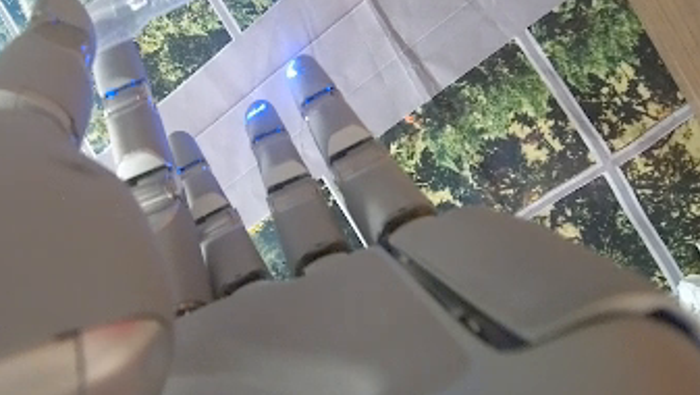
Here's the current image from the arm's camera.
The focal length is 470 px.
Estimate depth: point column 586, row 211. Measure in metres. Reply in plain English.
From the viewpoint of this photo, point column 586, row 211 is 0.466m away.
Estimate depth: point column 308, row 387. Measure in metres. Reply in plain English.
From the viewpoint of this photo, point column 308, row 387 is 0.062m away.
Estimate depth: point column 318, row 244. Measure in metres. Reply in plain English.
From the viewpoint of this photo, point column 318, row 244 is 0.117m away.
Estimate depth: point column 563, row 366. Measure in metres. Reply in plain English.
From the viewpoint of this photo, point column 563, row 366 is 0.057m away.
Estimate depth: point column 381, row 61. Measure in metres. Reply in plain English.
From the viewpoint of this photo, point column 381, row 61 is 0.437m away.
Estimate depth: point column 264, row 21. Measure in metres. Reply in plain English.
From the viewpoint of this photo, point column 264, row 21 is 0.428m away.
